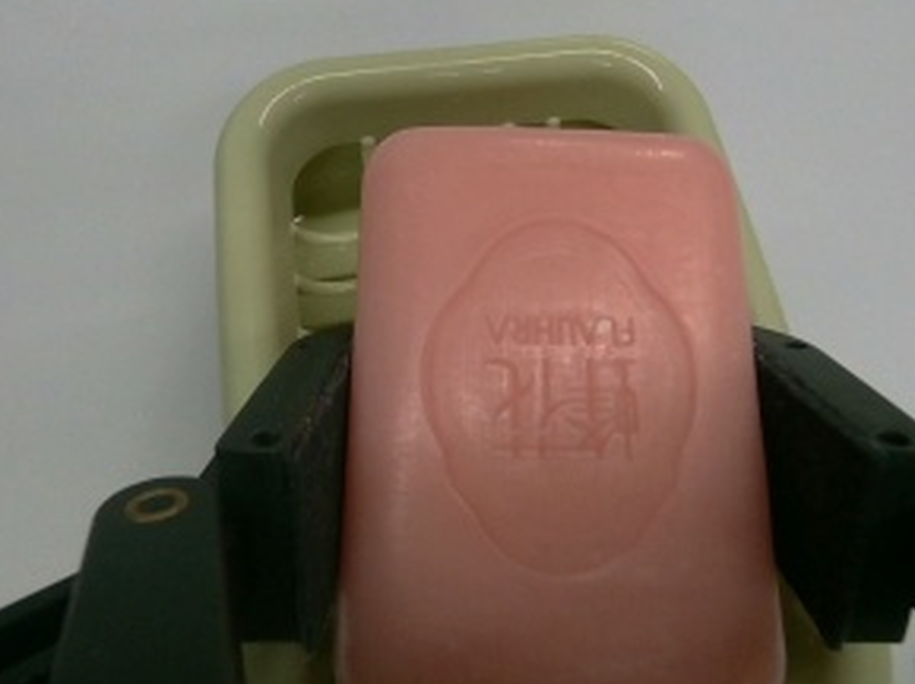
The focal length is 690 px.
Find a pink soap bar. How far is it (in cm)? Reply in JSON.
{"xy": [558, 565], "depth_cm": 6.9}
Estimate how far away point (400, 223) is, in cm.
7.8
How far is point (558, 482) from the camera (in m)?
0.071
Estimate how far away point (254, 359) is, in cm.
10.0
